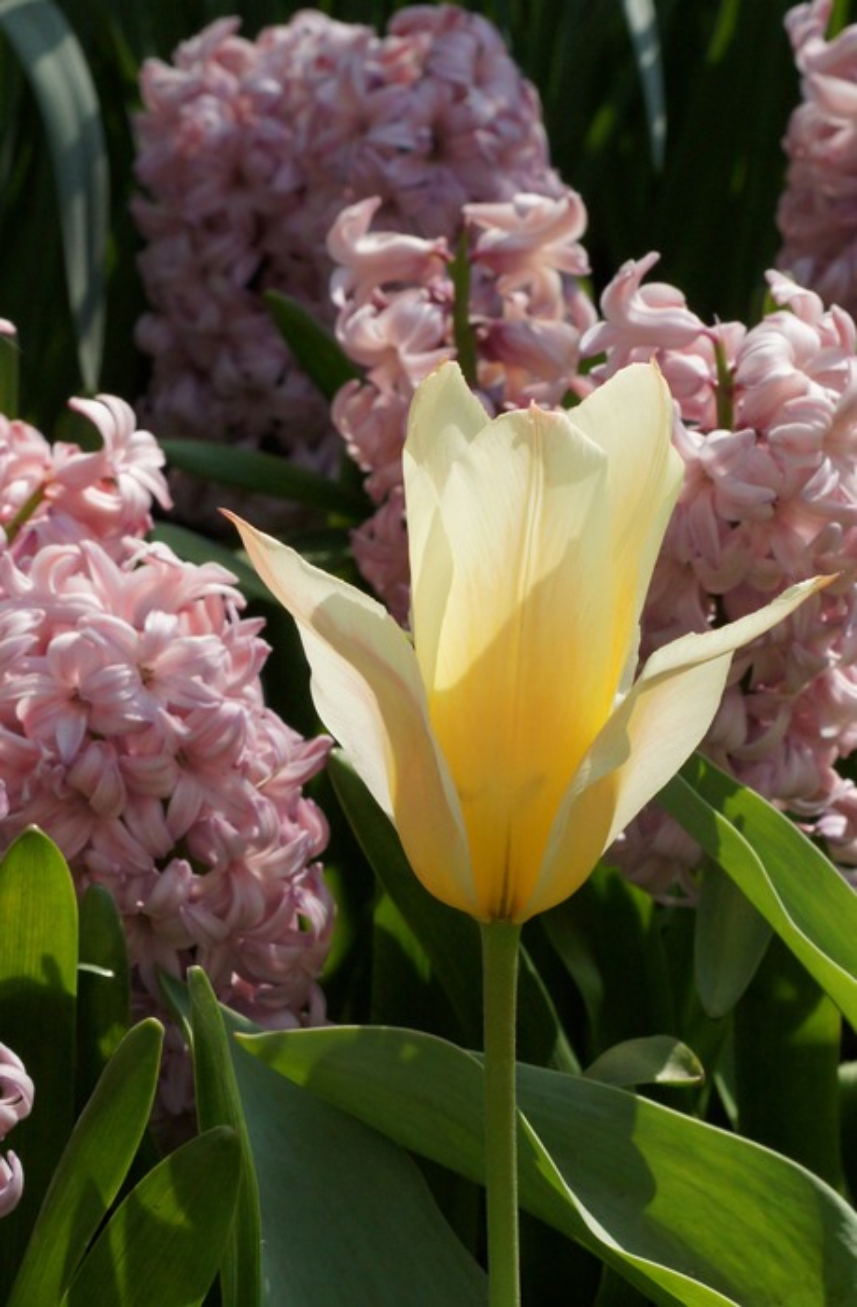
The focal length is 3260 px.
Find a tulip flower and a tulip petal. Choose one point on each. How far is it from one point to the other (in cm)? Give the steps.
Tulip flower: pixel (516, 643), depth ≈ 45.0 cm
Tulip petal: pixel (514, 632), depth ≈ 45.0 cm
Offset in the image plane ≈ 0.2 cm
Depth offset = 45.0 − 45.0 = 0.0 cm
Total distance = √(offset in the image plane² + depth offset²) = √(0.2² + 0.0²) = 0.2 cm
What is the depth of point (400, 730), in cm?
45.7
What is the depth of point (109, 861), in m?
0.594
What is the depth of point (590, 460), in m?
0.442
